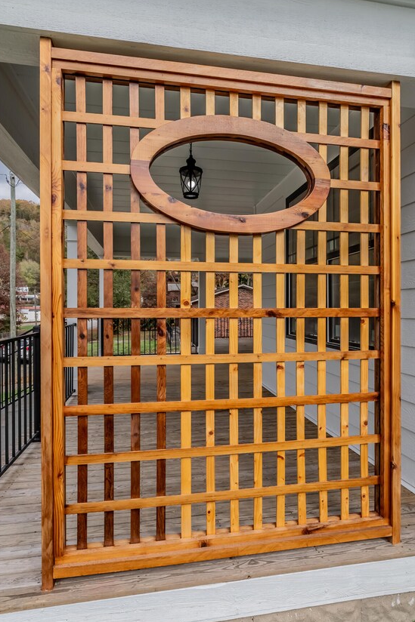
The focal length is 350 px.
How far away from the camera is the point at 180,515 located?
76.7 inches

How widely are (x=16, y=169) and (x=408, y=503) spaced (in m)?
4.01

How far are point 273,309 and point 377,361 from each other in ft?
2.08

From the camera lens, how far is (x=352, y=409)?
2.88 meters

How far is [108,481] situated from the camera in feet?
5.16

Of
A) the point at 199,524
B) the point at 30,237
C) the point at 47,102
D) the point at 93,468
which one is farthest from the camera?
the point at 30,237

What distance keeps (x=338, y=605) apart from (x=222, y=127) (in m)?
2.24

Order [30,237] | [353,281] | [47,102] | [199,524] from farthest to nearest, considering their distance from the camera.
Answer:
[30,237], [353,281], [199,524], [47,102]

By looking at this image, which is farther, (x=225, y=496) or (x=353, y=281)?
(x=353, y=281)

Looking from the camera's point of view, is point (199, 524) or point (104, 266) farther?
point (199, 524)

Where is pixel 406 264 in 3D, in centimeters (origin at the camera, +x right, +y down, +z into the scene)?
(128, -30, 225)

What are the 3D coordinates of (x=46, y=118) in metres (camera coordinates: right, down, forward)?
(-0.67, -0.80, 1.45)

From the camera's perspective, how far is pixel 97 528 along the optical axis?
1.80 meters

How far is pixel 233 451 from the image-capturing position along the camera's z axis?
65.0 inches

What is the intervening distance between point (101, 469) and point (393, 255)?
232 centimetres

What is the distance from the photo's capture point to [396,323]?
1744 mm

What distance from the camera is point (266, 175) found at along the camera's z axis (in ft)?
12.8

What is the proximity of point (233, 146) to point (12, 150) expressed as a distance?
5.94 feet

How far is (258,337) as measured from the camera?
1697 mm

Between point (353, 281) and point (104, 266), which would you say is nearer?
point (104, 266)

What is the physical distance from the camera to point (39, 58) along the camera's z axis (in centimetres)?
149

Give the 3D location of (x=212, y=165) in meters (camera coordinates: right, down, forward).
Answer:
(0.06, -1.51, 3.62)

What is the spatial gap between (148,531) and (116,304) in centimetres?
1673
